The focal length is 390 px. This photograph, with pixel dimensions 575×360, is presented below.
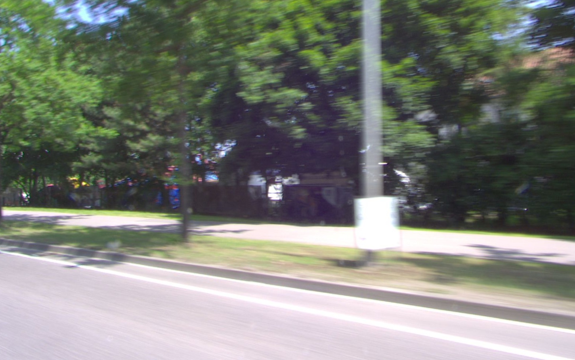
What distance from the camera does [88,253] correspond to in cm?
905

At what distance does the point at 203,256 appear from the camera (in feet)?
25.0

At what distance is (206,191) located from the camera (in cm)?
2631

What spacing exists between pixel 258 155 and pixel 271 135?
848mm

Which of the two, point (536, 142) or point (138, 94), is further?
point (536, 142)

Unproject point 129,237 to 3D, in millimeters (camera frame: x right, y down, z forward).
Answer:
(-4190, 1481, 10604)

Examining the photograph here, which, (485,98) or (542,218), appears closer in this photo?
(542,218)

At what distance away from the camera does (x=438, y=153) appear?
14.8 meters

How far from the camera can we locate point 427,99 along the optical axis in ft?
47.8

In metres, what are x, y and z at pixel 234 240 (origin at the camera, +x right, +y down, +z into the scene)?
(-1.36, 1.50, 10.07)

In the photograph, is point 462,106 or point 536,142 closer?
point 536,142

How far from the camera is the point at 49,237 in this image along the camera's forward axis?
10.9 metres

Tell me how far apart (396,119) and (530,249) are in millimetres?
6341

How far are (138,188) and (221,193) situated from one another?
943 centimetres

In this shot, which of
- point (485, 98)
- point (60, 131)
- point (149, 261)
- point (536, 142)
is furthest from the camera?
point (60, 131)

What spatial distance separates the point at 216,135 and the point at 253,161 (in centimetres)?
603

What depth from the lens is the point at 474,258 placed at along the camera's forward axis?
7.06 metres

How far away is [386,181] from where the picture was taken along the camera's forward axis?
14.3 metres

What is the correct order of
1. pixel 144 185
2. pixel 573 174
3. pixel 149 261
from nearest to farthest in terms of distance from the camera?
pixel 149 261
pixel 573 174
pixel 144 185

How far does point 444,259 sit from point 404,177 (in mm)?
10797

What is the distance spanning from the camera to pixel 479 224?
15.8 meters

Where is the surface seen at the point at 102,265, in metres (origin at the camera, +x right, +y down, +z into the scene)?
(-3.64, 1.61, 7.85)

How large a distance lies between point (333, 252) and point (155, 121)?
19910 mm
